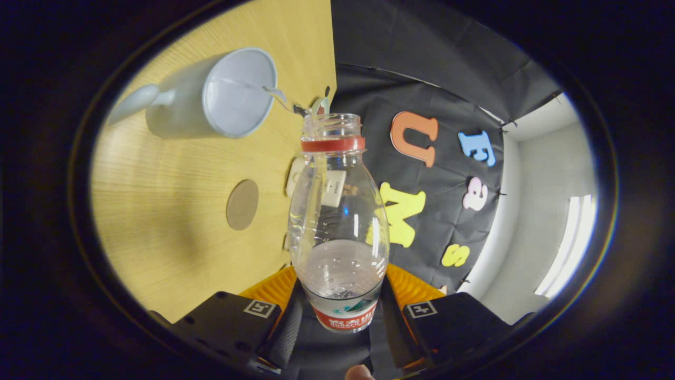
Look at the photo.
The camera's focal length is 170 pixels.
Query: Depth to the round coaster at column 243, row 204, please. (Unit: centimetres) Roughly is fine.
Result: 33 cm
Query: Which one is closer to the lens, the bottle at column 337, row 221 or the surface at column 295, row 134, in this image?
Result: The bottle at column 337, row 221
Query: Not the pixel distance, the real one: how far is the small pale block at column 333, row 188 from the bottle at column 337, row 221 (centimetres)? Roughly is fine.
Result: 2 cm
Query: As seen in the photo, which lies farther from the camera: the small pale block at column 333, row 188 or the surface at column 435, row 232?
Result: The surface at column 435, row 232
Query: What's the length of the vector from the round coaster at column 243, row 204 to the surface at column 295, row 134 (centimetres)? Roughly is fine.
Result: 30 cm
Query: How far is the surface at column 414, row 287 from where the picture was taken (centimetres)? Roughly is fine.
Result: 9 cm
